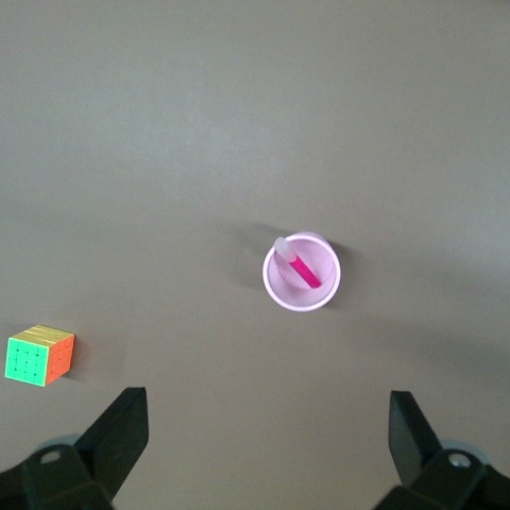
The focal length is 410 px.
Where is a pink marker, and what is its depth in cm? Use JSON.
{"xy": [301, 266], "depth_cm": 50.1}
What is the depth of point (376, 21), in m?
0.518
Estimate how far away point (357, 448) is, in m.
0.604
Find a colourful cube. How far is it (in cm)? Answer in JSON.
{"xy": [38, 355], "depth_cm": 55.6}
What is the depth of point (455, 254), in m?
0.552
